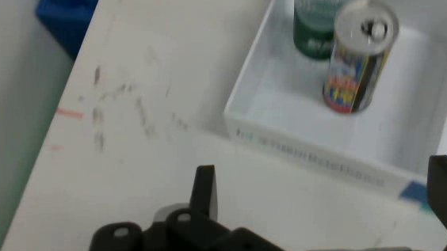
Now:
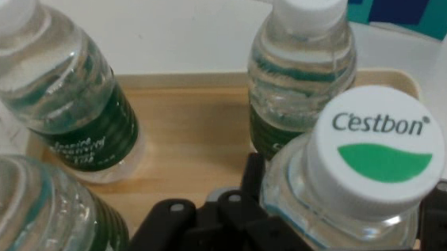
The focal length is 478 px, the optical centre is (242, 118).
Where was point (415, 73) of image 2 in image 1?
out of view
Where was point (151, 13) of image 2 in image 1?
[261, 204]
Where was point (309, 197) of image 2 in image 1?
out of view
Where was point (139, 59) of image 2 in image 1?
hidden
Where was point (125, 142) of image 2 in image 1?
out of view
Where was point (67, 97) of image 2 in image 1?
out of view
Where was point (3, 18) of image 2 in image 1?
out of view
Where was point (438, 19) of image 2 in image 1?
out of view
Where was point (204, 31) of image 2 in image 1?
[309, 227]
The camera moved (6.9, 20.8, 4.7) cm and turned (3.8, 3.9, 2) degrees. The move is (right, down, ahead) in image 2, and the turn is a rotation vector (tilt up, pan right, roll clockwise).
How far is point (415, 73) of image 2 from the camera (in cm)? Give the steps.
Match in image 1: out of view, so can't triangulate
Estimated depth ~ 38.5 cm
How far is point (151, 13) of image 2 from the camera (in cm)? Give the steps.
Match in image 1: (261, 204)
Lens distortion: small
Without the rotation = (261, 204) rotated by (-3.8, -3.9, -2) degrees = (232, 237)
Disparity in y = 237 - 13 = 224 px
Pixels from centre = 237 - 118 = 119 px
Depth = (focal length * move down - pixels from centre * move ahead) / disparity = (478 * 20.8 - 119 * 4.7) / 224 = (9942.4 - 559.3) / 224 = 9383.1 / 224 = 41.9 cm
